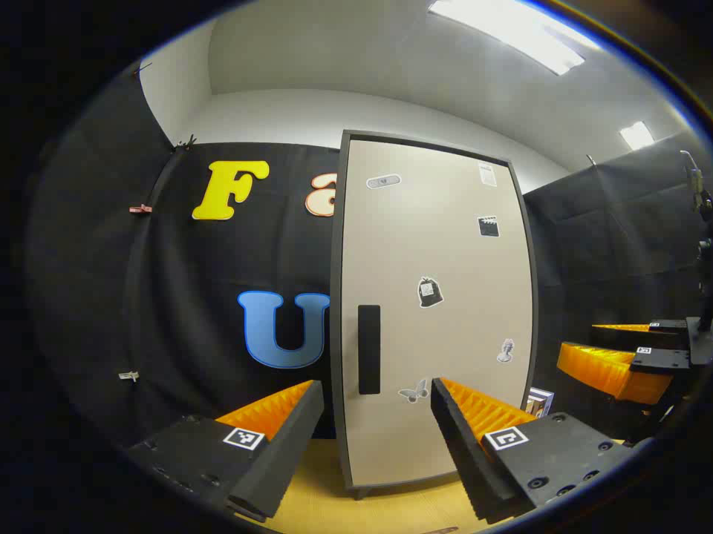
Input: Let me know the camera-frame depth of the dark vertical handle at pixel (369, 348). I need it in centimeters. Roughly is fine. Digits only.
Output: 31
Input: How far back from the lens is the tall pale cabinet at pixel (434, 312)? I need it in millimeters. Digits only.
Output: 343
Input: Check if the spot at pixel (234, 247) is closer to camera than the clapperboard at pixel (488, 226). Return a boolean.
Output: false
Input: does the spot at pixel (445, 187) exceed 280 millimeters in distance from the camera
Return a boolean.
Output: true
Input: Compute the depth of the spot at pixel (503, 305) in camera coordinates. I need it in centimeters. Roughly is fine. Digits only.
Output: 35
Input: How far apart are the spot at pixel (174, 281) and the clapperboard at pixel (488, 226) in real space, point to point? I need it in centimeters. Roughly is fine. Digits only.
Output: 96
